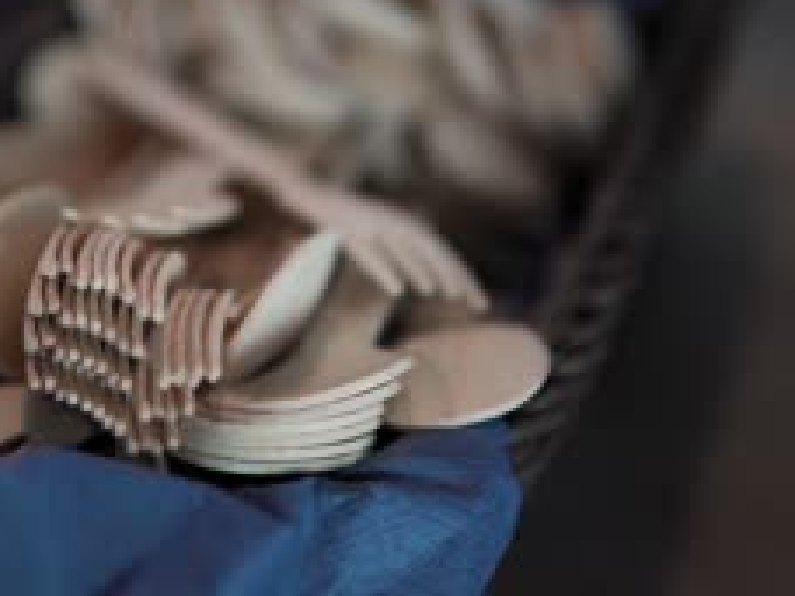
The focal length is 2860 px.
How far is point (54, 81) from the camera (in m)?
0.96
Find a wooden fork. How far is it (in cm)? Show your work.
Position in the image: (294, 186)
Edge pixels: (88, 57), (486, 304)
Span in pixels = √((486 − 88)² + (304 − 57)²) = 468 px
Real span ≈ 14.3 cm
Depth = focal length × real span / span in pixels = 2860 × 14.3 / 468 = 87.4 cm
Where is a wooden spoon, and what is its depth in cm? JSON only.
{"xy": [8, 273], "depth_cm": 80.2}
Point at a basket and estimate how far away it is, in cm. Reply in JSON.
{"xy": [604, 200], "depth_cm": 88.5}
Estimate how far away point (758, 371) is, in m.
0.98
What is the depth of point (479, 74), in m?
0.98
